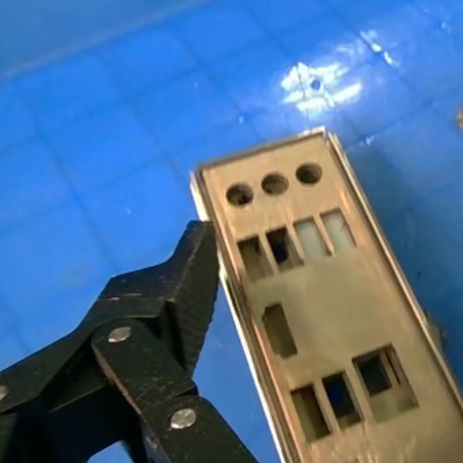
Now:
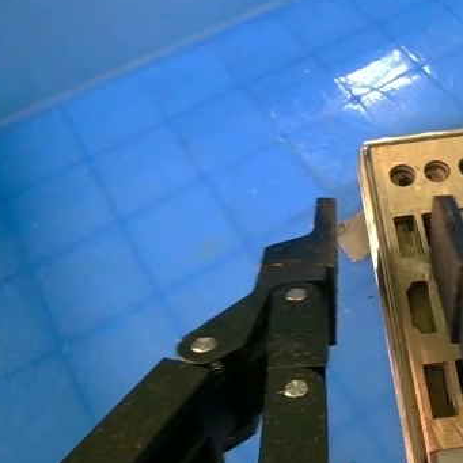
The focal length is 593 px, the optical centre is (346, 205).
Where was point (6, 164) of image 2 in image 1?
out of view
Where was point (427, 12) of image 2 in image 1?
[325, 27]
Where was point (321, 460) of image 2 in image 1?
on the gripper
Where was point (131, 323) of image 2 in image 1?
out of view
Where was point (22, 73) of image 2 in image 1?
out of view
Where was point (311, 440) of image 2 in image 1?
on the gripper
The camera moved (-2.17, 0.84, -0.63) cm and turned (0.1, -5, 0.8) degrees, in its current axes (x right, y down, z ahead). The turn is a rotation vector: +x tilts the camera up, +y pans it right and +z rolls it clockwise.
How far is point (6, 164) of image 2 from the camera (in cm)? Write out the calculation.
Match in image 1: out of view, so can't triangulate
Depth by eye ≈ 20.6 cm
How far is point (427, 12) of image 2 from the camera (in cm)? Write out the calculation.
Match in image 1: (325, 27)
Lens distortion: small
Without the rotation = (325, 27) rotated by (-0.1, 5, -0.8) degrees = (374, 28)
Disparity in x = 374 - 427 = -53 px
Pixels from centre = 374 - 346 = 28 px
Depth = (focal length × move right - pixels from centre × move ahead) / disparity = (593 × (-2.17) - 28 × (-0.63)) / (-53) = (-1286.81 - (-17.64)) / (-53) = -1269.17 / (-53) = 23.9 cm
